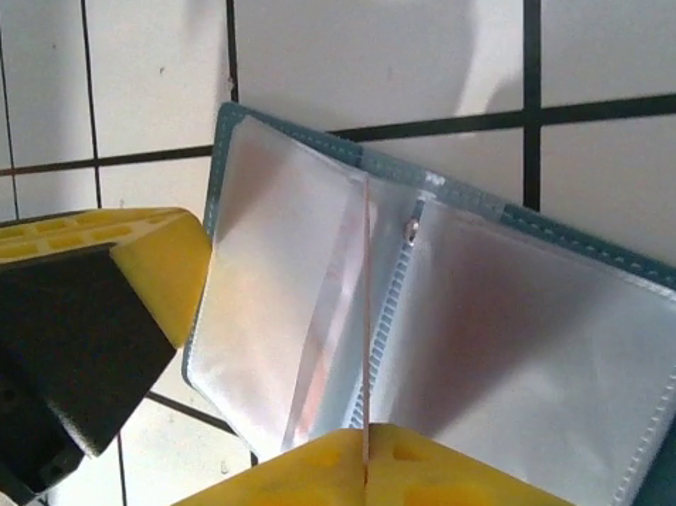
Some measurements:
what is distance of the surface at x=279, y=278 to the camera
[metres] 0.167
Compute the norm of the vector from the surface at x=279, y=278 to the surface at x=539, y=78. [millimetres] 90
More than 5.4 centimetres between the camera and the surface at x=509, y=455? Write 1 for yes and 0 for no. 1
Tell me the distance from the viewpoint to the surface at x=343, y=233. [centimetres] 14.8
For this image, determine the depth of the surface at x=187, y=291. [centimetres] 16.0
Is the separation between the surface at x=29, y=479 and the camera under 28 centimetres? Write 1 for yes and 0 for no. 1
